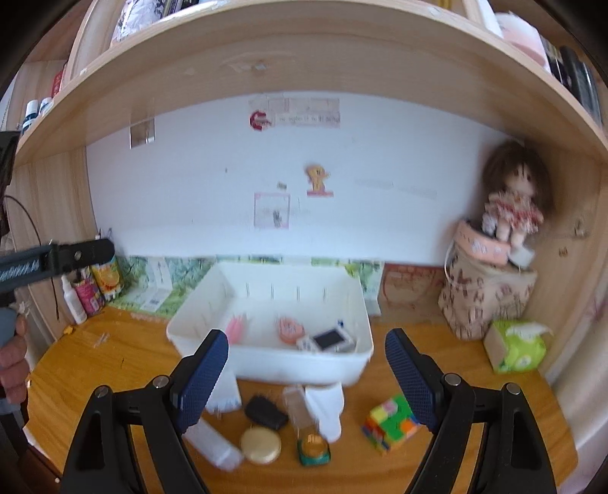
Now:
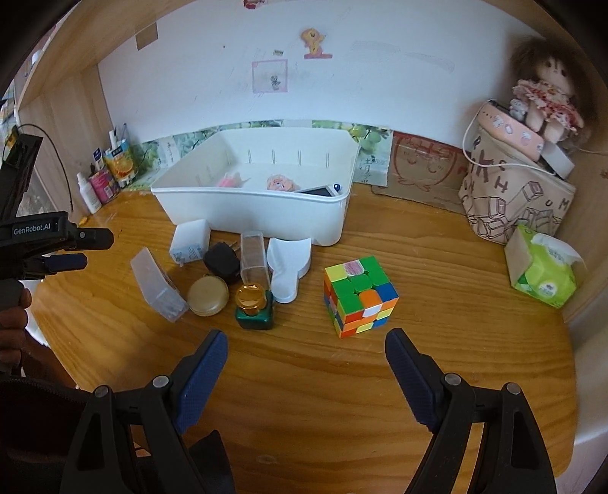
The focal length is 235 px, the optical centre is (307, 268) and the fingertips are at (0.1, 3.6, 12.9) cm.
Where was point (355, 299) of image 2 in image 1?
[398, 430]
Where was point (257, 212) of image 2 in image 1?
[287, 368]
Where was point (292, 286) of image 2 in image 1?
[337, 427]
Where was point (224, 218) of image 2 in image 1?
[253, 371]
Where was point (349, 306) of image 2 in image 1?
[395, 436]
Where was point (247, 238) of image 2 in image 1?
[288, 394]
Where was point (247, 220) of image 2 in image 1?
[277, 374]
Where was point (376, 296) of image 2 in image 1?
[411, 423]
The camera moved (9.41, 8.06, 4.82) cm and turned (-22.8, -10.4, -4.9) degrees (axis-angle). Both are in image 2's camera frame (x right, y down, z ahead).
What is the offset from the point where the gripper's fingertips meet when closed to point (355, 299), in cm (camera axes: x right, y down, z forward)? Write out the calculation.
Same point in image 1: (398, 430)
Lens distortion: too large to triangulate
Depth by eye ≈ 20.2 cm
Right of the camera = (x - centre x) · depth / focal length = (355 - 307) · 20.2 / 235 = 4.1 cm
Down from the camera = (y - centre y) · depth / focal length = (299 - 268) · 20.2 / 235 = 2.7 cm
Offset = (right, down, depth) - fingertips = (4.1, 2.7, 20.2) - (0.1, 3.6, 12.9) = (4.0, -0.9, 7.3) cm
Would closing now pinch that exact spot? no
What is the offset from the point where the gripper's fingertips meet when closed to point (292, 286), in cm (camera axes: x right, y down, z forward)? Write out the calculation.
Same point in image 1: (337, 427)
Lens distortion: large, but it has little effect on this depth
Corrected for the turn = (337, 427) rotated by (22.8, 10.4, 4.9) degrees = (365, 321)
Disparity in x = 365 - 292 = 73 px
Pixels from centre = 365 - 307 = 58 px
Depth = (focal length · move right - pixels from centre · move ahead) / disparity = (235 · 9.41 - 58 · 4.82) / 73 = (2211.35 - 279.56) / 73 = 1931.79 / 73 = 26.5 cm
Right of the camera = (x - centre x) · depth / focal length = (292 - 307) · 26.5 / 235 = -1.7 cm
Down from the camera = (y - centre y) · depth / focal length = (286 - 268) · 26.5 / 235 = 2.0 cm
Offset = (right, down, depth) - fingertips = (-1.7, 2.0, 26.5) - (0.1, 3.6, 12.9) = (-1.8, -1.6, 13.6) cm
Would closing now pinch that exact spot? no
